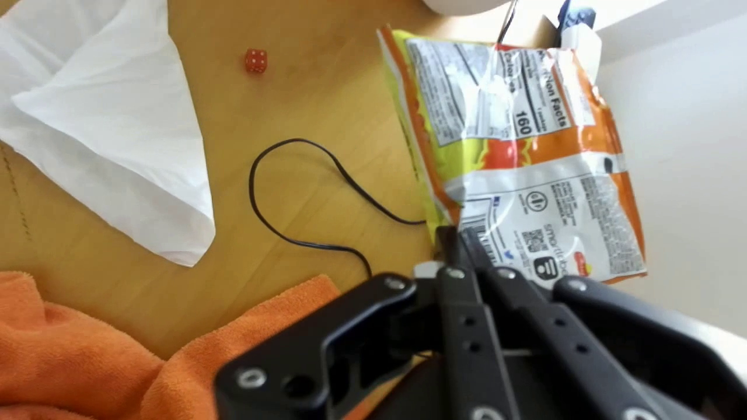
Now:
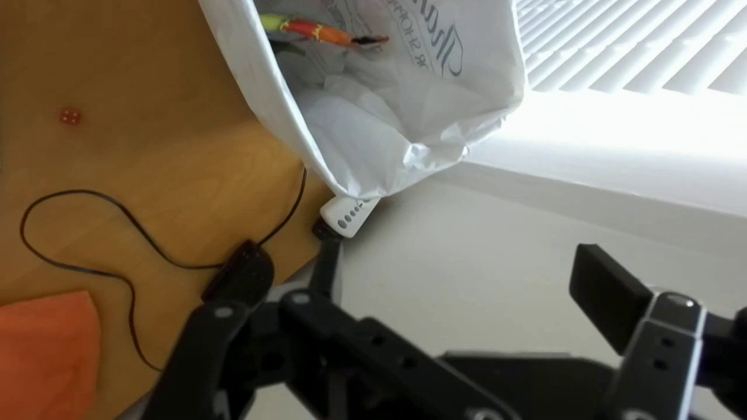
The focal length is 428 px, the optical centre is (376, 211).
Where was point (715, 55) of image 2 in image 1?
out of view
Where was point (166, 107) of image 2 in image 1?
[341, 31]
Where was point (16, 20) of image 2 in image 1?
out of view
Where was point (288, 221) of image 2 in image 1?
hidden
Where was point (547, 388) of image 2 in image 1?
on the gripper
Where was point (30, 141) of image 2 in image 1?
[224, 101]
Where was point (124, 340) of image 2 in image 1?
hidden
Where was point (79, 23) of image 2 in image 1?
out of view
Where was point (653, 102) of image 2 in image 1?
out of view
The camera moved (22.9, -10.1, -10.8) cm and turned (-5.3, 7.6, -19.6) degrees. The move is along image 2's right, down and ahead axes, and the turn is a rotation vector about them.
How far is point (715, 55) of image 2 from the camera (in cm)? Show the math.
Match in image 1: out of view, so can't triangulate
Depth ≈ 47.0 cm
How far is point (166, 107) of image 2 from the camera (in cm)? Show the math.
Match in image 1: (341, 31)
Lens distortion: small
Corrected for the turn = (341, 31) rotated by (5.3, -7.6, 19.6) degrees = (355, -30)
Parallax in x = 355 - 166 = 189 px
Pixels from centre = 355 - 376 = -21 px
Depth = (focal length × move right - pixels from centre × move ahead) / parallax = (428 × 22.9 - (-21) × (-10.8)) / 189 = (9801.2 - 226.8) / 189 = 9574.4 / 189 = 50.7 cm
